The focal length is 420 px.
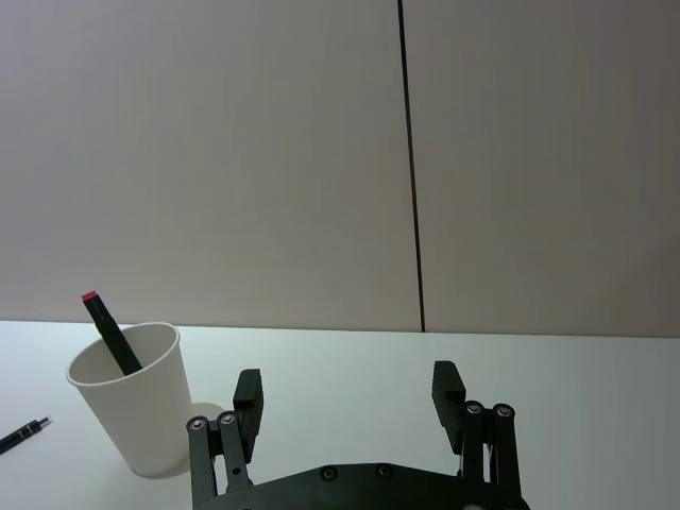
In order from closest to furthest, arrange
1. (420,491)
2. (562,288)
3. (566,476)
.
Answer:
(420,491), (566,476), (562,288)

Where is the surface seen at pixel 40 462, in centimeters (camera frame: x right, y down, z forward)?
(-28.8, 20.2, 40.4)

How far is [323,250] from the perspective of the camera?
49.8 centimetres

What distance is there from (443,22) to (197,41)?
24.8 cm

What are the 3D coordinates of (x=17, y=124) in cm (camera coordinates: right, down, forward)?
(-40.6, -16.6, 52.7)

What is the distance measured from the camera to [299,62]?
1.357 feet

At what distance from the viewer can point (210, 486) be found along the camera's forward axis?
128mm

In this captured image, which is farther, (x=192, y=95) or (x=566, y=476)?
(x=192, y=95)

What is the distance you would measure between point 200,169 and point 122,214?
5.60 inches

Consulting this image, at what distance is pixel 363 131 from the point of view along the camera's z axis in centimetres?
42.6

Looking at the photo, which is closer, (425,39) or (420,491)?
(420,491)

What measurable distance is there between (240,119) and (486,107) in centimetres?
25.3

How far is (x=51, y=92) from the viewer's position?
0.497m

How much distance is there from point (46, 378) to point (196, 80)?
414mm

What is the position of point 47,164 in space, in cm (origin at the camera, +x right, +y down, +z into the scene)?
(-37.9, -12.0, 54.2)

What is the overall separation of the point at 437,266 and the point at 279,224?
0.618 feet

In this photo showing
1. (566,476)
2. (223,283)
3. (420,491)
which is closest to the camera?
(420,491)

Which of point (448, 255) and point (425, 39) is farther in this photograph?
point (448, 255)

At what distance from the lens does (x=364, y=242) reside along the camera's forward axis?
48.0 centimetres

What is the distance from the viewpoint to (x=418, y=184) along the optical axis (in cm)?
43.6

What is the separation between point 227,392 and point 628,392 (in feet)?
1.314

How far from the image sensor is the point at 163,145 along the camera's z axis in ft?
1.611

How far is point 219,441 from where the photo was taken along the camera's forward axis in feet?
0.480
